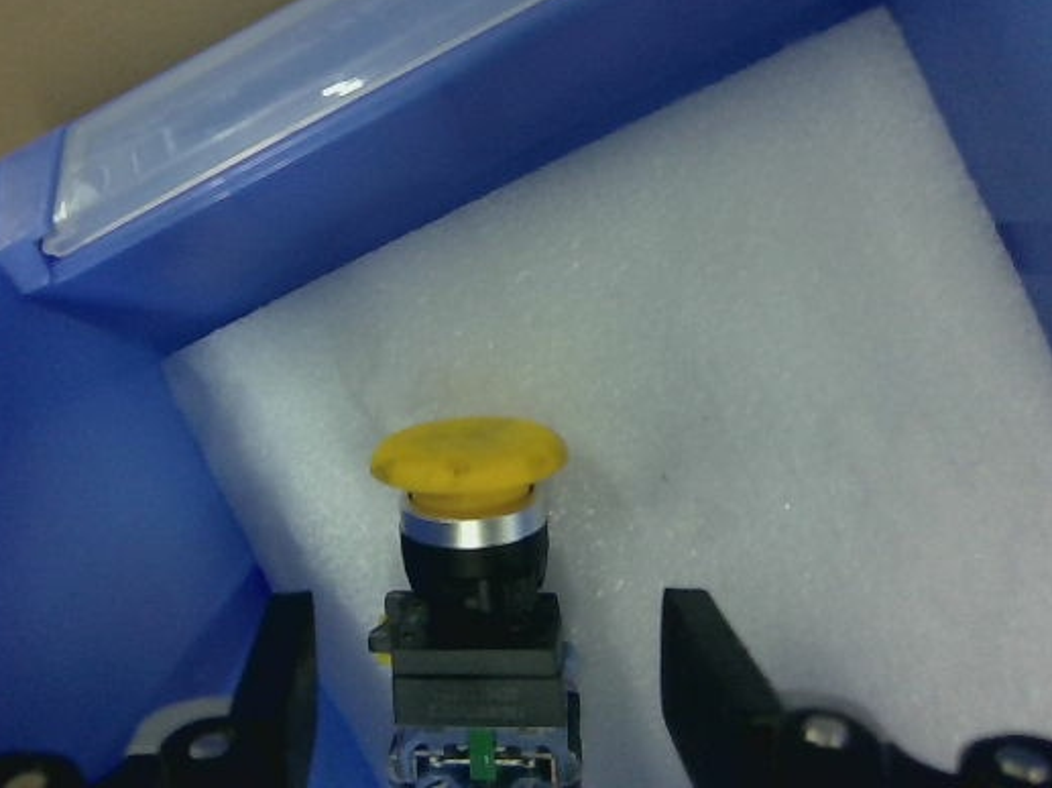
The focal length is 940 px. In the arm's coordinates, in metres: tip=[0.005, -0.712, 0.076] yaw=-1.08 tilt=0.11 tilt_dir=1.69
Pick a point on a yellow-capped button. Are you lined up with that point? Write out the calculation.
Yellow-capped button: at (466, 505)
Where the gripper would land: (486, 594)
Gap right in the picture ≈ -0.004 m
Gap up in the picture ≈ 0.016 m
Picture right, in the arm's axes = (cos(yaw), sin(yaw)) = (cos(-1.08), sin(-1.08)) = (0.471, -0.882)
Picture up, in the arm's axes = (-sin(yaw), cos(yaw)) = (0.882, 0.471)
Move = gap right × picture right + gap up × picture up = -0.004 × (0.471, -0.882) + 0.016 × (0.882, 0.471) = (0.012, 0.011) m
Goal = tip + move = (0.005, -0.712) + (0.012, 0.011) = (0.017, -0.701) m
Length of the move = √(0.012² + 0.011²) = 0.016 m
Lined up (within 0.02 m)? 0.016 < 0.02, so yes
